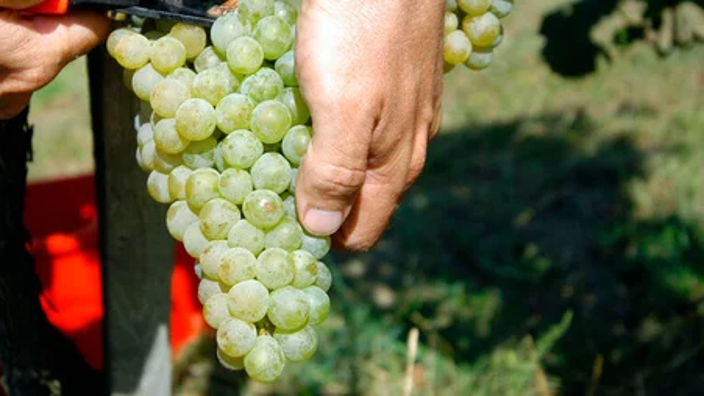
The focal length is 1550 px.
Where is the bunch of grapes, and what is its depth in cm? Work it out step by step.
Pixel: (234, 175)
Opposite edges: (200, 28), (275, 378)
Apparent size = sqrt((275 - 200)**2 + (378 - 28)**2) = 358 px
Physical size ~ 15.1 cm
Distance = focal length * physical size / apparent size = 1550 * 15.1 / 358 = 65.4 cm
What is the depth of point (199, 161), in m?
0.675
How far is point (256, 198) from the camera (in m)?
0.650
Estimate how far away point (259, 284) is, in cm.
64.6
